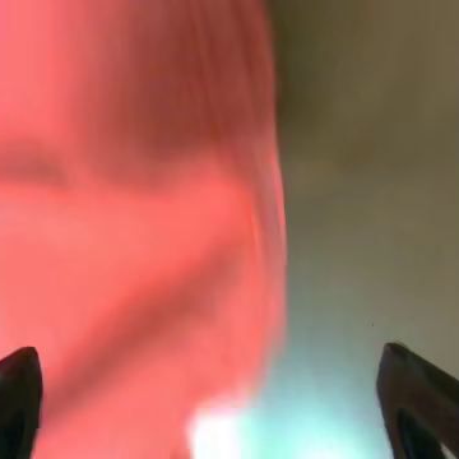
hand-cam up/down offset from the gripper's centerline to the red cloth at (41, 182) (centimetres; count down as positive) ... -1
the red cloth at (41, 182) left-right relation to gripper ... left
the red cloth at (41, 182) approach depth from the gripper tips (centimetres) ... 11
